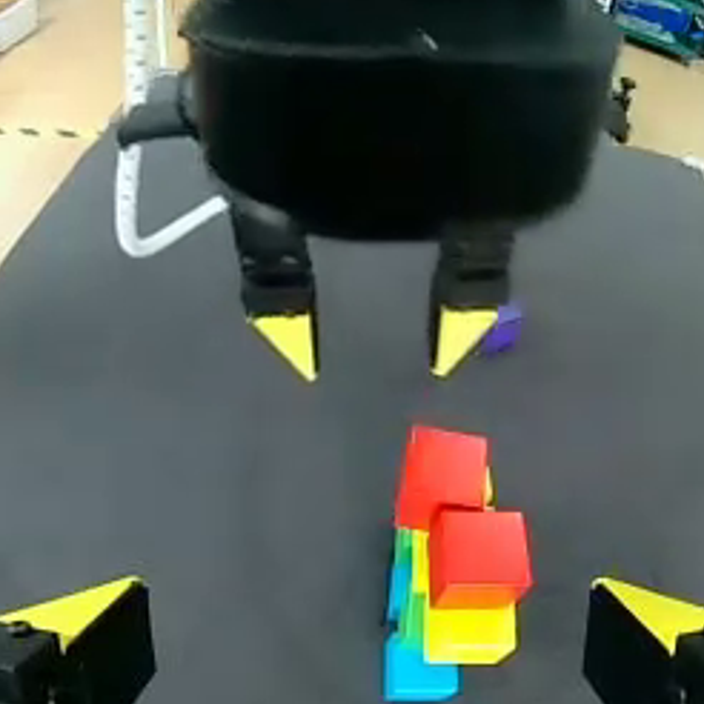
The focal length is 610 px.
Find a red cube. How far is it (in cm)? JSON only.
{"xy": [476, 548], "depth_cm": 20.3}
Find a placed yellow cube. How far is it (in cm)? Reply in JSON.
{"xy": [459, 633], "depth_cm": 21.5}
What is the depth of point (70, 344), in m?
0.376
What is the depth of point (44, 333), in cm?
37.8
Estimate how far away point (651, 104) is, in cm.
248.2
